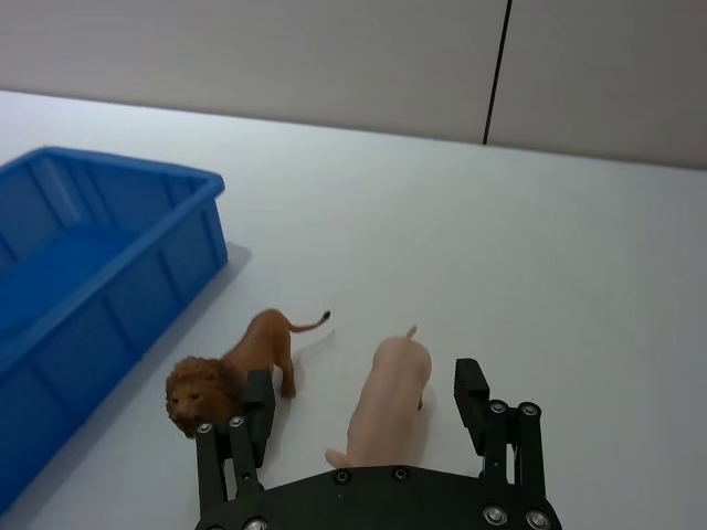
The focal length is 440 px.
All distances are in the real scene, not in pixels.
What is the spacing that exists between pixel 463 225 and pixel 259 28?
34.5cm

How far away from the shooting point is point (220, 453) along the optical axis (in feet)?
0.459

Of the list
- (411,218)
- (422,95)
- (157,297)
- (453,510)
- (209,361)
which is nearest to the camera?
(453,510)

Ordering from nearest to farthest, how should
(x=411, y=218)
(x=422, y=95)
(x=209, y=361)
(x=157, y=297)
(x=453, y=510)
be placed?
(x=453, y=510)
(x=209, y=361)
(x=157, y=297)
(x=411, y=218)
(x=422, y=95)

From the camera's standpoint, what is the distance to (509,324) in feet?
0.988

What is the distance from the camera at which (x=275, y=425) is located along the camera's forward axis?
0.239m

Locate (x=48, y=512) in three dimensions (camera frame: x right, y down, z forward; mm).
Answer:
(-146, 118, 205)

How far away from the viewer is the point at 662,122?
0.449m

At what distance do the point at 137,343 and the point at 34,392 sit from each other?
6.5 centimetres

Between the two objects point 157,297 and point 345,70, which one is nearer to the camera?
point 157,297

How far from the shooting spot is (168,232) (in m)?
0.262

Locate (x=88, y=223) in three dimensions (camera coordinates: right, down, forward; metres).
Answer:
(-0.233, -0.037, 0.377)

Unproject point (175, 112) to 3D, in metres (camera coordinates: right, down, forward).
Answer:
(-0.244, -0.208, 0.583)

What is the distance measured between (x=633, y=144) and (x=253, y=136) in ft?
1.413

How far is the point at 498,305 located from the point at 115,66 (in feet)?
1.933

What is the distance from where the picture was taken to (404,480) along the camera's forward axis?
109 millimetres

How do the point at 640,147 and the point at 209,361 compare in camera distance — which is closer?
the point at 209,361

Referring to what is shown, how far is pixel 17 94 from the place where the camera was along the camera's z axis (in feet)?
2.088

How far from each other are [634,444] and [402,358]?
0.137 metres

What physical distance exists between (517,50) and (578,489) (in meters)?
0.418

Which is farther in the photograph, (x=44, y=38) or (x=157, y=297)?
(x=44, y=38)

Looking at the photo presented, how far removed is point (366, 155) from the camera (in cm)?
48.2

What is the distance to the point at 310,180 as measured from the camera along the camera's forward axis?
0.444 meters
